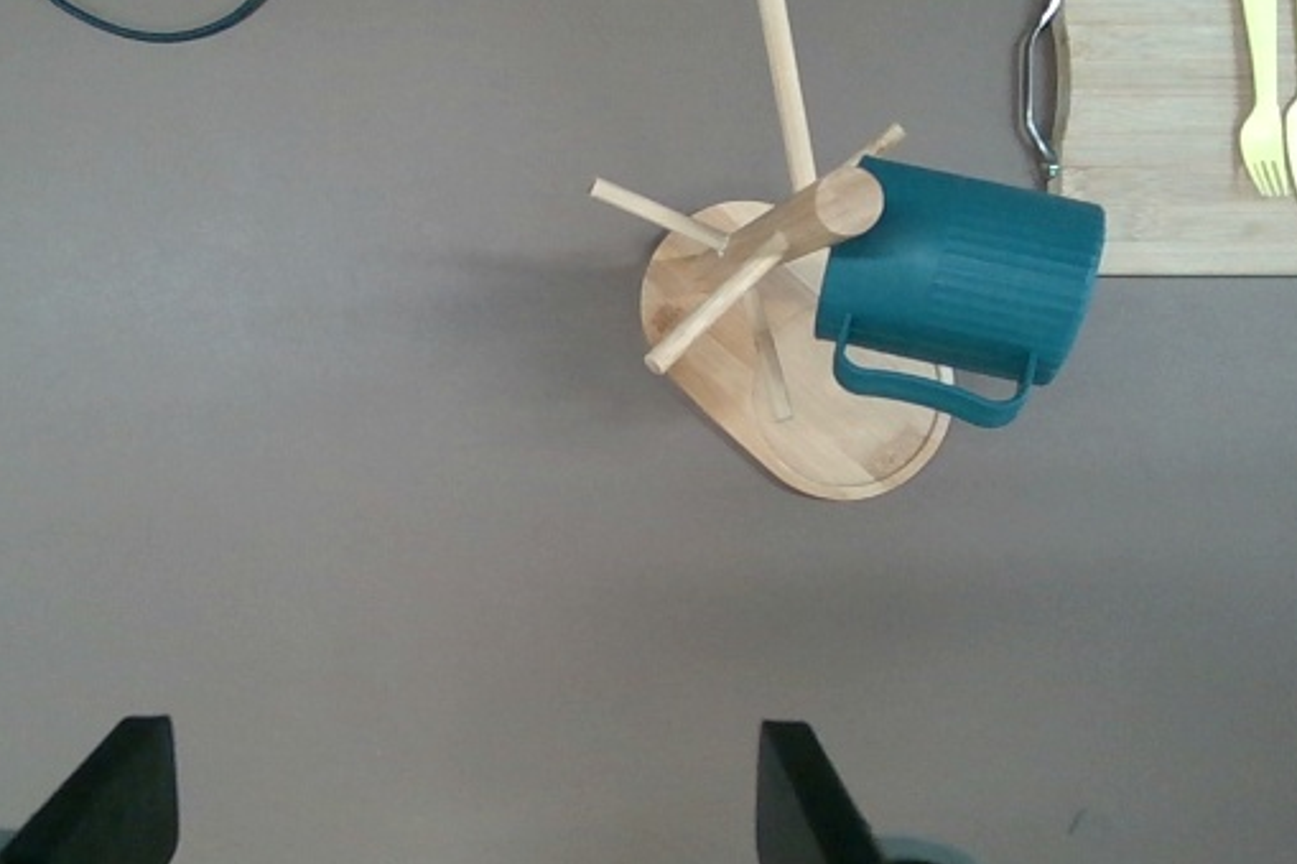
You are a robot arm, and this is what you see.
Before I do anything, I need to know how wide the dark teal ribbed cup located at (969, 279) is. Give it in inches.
3.8
